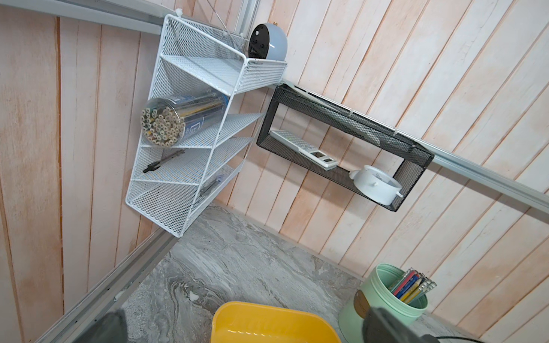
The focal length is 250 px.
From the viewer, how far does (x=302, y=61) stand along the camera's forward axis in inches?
24.81

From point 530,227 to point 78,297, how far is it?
0.972m

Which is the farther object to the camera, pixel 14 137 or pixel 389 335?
pixel 14 137

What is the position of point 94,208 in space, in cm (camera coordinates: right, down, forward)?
(-29.3, 5.7, 37.6)

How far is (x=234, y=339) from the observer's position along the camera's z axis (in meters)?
0.439

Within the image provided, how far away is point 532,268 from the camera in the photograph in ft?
2.230

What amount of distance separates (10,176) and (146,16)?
0.231m

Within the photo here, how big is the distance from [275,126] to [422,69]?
0.346m

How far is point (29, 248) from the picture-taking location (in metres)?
0.287

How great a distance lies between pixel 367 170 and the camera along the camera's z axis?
56.5cm

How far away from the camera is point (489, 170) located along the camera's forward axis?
62.0 cm

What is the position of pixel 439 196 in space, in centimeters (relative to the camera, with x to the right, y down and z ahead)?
(39.7, 5.8, 66.6)

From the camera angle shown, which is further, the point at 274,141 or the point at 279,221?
the point at 279,221

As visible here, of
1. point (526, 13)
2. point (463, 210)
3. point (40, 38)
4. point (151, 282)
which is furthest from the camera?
point (463, 210)

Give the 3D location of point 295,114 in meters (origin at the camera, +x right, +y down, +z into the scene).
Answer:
(0.050, -0.139, 0.678)

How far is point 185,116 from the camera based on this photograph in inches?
13.66

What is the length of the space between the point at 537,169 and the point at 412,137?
0.252 meters

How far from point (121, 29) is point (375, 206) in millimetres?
661

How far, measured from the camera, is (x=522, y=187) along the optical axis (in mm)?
607

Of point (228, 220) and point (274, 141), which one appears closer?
point (274, 141)

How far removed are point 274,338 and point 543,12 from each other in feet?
2.473

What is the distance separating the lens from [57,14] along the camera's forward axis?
20.4 centimetres

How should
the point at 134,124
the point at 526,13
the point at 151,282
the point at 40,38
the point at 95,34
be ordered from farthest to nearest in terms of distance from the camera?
1. the point at 526,13
2. the point at 151,282
3. the point at 134,124
4. the point at 95,34
5. the point at 40,38
